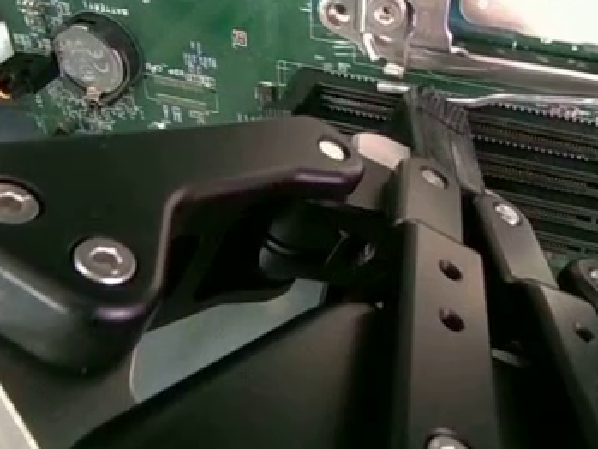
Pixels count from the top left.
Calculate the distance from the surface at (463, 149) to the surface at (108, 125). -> Approximately 11.2 centimeters
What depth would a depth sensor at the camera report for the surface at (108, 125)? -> Approximately 20.3 centimeters
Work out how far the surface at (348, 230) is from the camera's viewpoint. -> Approximately 11.2 centimeters
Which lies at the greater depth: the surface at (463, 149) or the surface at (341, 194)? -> The surface at (463, 149)
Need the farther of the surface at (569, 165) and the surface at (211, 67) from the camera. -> The surface at (211, 67)
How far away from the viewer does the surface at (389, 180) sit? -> Approximately 11.6 centimeters
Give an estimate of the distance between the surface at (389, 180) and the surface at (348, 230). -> Approximately 1.2 centimeters
